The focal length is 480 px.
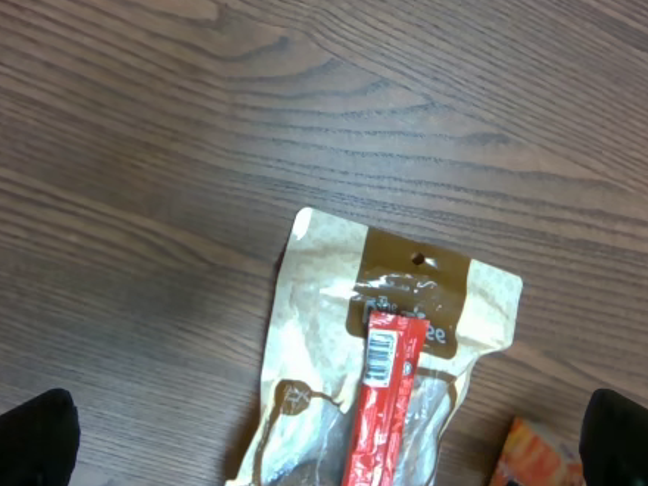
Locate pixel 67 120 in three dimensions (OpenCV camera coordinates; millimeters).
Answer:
(-136, -65, 252)

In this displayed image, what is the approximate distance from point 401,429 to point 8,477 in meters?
0.231

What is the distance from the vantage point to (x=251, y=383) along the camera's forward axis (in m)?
0.294

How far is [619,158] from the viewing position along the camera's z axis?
12.21 inches

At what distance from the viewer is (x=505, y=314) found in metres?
0.303

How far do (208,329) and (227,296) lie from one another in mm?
23

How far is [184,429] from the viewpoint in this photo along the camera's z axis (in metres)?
0.292

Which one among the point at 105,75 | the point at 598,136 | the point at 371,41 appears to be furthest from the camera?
the point at 598,136

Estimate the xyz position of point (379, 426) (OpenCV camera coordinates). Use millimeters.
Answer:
(32, 105, 273)

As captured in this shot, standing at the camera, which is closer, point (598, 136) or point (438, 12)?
point (438, 12)

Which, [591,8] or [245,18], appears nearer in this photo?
[245,18]

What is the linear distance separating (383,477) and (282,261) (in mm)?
142

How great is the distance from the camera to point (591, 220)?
1.031 ft

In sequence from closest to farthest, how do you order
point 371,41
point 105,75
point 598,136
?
point 105,75
point 371,41
point 598,136

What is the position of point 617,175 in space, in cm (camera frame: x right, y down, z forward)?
(19.2, -4.4, 31.2)

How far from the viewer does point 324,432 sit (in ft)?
0.928

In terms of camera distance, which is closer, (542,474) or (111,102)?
(111,102)

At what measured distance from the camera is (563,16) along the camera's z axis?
28.8cm

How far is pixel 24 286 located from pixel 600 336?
36.6 centimetres

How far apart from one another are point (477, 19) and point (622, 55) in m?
0.100

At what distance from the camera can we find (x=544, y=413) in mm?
333

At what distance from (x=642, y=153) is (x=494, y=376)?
176 millimetres

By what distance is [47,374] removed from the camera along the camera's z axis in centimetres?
27.2
